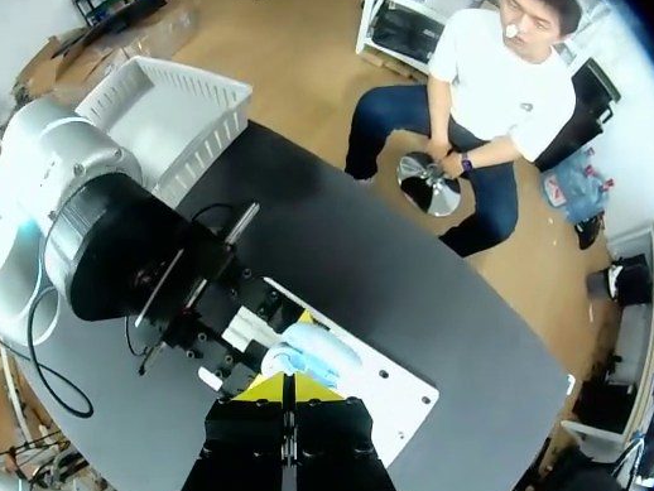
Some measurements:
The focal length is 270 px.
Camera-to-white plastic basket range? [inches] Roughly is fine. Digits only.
15
